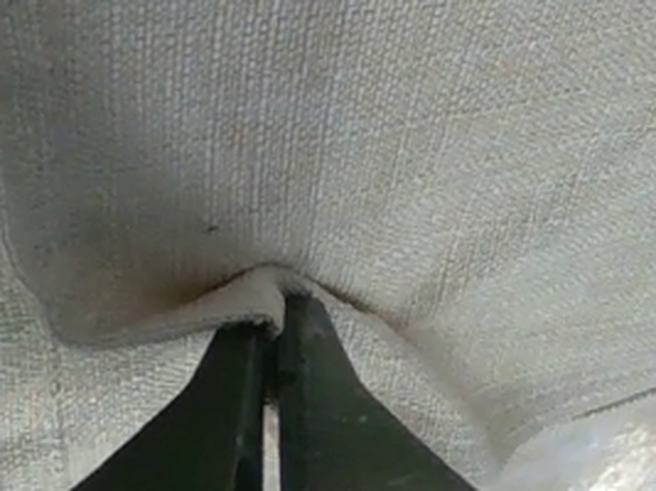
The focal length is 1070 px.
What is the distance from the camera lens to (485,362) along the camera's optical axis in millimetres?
193

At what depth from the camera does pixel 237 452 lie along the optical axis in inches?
3.60

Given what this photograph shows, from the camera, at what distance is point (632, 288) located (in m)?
0.192

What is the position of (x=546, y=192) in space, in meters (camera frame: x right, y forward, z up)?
(0.032, 0.160, 0.008)

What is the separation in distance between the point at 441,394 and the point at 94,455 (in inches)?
2.46

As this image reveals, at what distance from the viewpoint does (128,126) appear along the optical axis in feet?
0.386

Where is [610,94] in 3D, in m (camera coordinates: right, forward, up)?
(0.039, 0.147, 0.021)

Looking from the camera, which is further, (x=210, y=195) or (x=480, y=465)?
(x=480, y=465)

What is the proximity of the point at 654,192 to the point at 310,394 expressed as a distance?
0.087 m

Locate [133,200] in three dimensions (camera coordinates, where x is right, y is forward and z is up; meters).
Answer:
(-0.024, 0.127, 0.006)

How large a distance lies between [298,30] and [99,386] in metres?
0.066

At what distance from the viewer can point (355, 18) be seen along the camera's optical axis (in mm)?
119

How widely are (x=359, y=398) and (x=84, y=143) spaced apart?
4.1 cm

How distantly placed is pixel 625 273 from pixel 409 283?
0.045 meters

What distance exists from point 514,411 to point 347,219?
8.3cm

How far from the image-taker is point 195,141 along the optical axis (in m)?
0.124

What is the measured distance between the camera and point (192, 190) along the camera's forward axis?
13.0cm

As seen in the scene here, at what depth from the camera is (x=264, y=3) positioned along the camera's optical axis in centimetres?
11.3

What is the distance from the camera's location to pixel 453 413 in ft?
0.659
